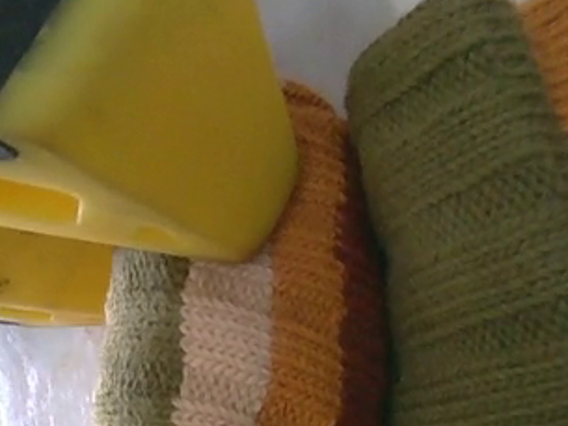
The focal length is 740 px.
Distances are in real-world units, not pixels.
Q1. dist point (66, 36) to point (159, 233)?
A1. 2.2 cm

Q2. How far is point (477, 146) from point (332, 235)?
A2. 1.9 cm

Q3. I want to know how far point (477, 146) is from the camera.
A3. 8.5 cm

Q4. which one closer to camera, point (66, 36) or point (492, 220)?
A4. point (66, 36)

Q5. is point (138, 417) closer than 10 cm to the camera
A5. yes

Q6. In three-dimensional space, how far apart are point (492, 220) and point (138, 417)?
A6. 4.4 cm

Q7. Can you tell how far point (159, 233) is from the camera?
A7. 7.2 cm

